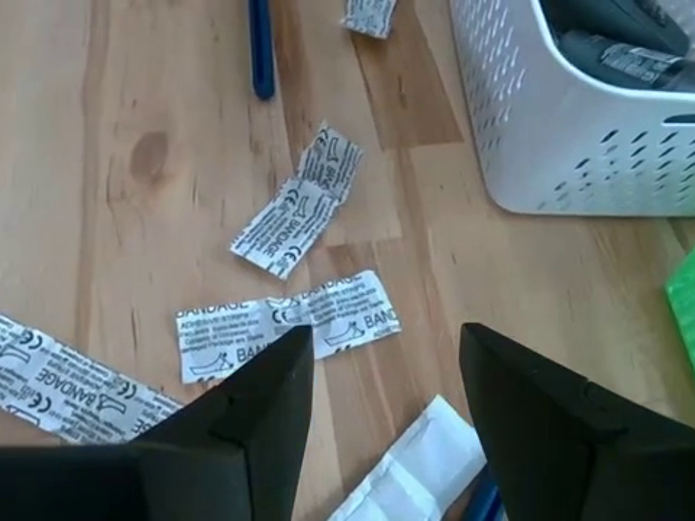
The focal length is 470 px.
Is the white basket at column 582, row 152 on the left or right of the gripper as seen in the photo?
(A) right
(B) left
(A)
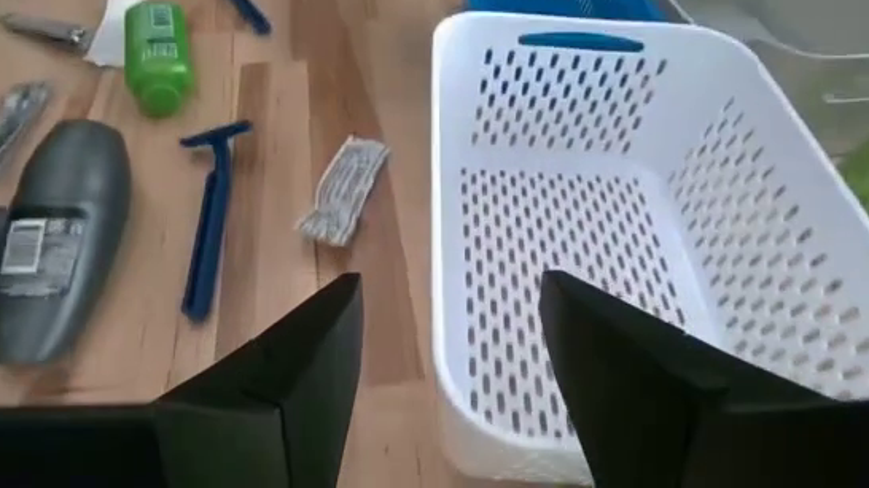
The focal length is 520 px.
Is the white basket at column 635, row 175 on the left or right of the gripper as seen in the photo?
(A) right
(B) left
(A)
